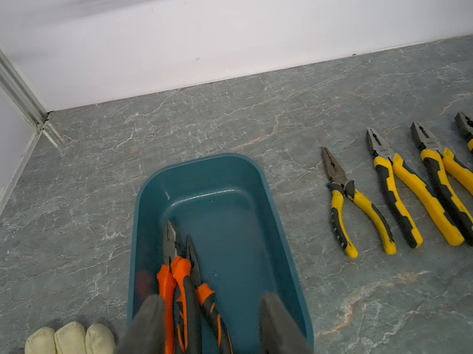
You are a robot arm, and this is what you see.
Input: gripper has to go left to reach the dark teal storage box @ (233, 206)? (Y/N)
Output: N
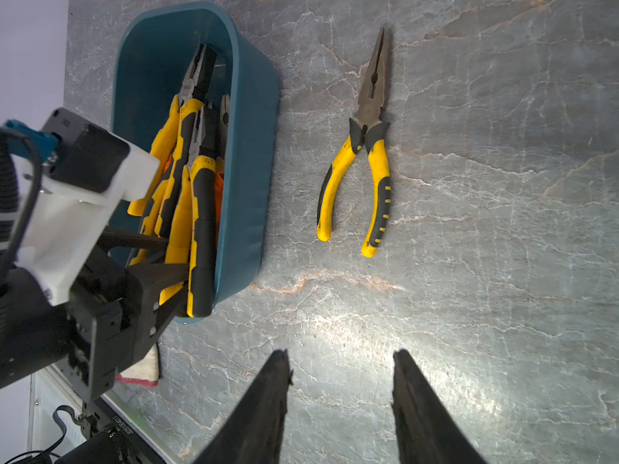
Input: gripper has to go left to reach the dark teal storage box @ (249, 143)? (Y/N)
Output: Y
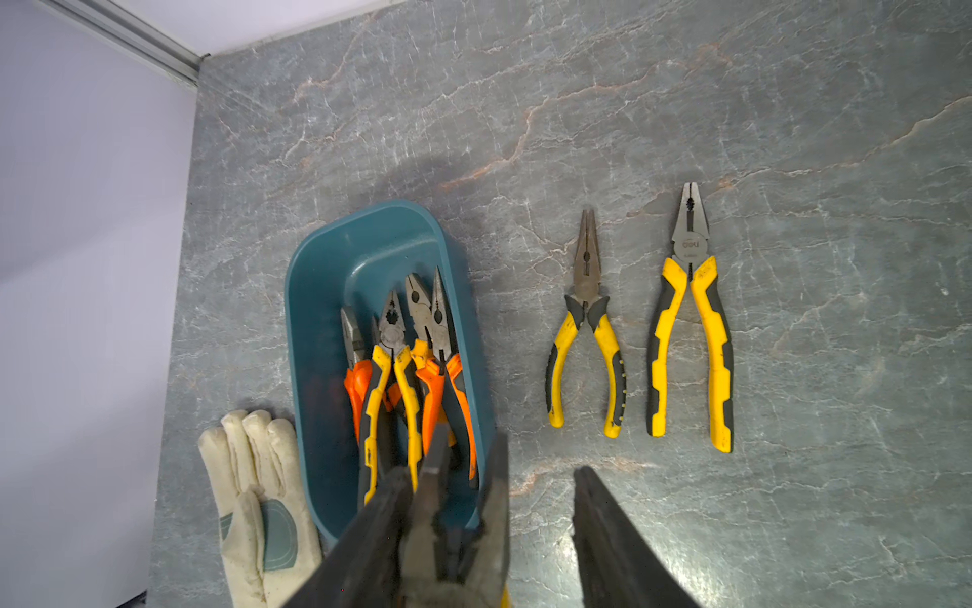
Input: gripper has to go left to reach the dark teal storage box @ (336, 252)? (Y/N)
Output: Y
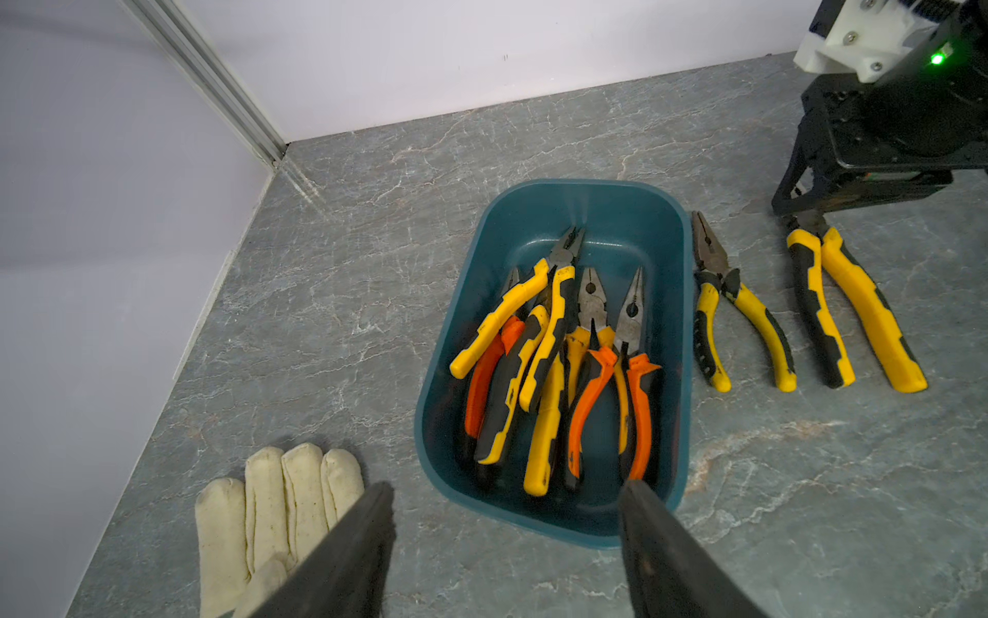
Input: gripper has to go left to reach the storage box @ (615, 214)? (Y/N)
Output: N
